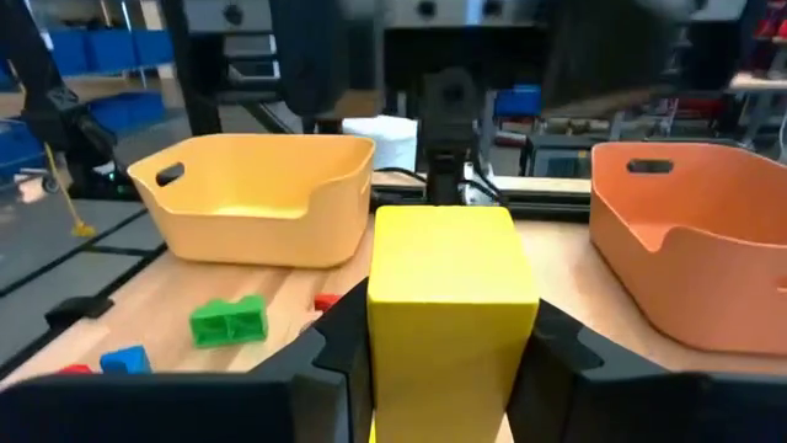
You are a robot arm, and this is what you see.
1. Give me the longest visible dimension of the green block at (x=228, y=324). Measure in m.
0.07 meters.
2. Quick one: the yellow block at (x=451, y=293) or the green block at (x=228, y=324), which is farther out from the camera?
The green block.
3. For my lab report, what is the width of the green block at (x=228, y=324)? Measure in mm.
40 millimeters.
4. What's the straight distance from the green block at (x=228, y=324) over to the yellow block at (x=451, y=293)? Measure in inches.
13 inches.
